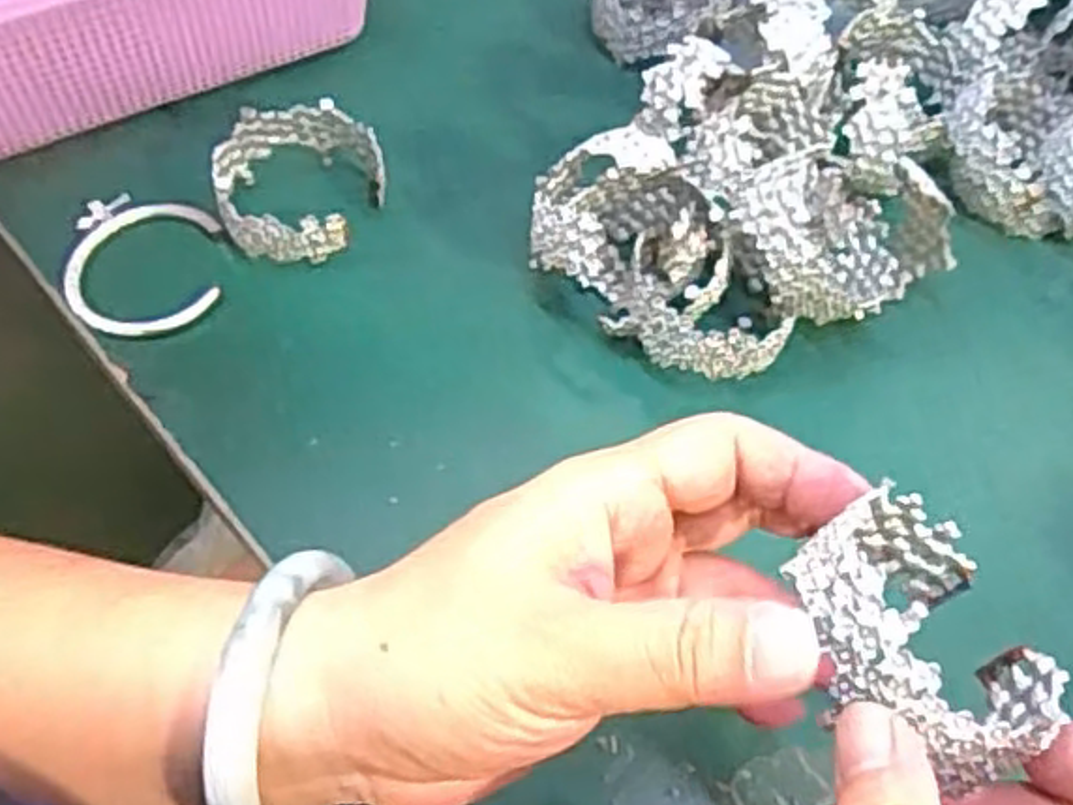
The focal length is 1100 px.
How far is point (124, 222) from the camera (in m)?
0.409
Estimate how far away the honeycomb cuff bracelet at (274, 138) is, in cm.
42.5
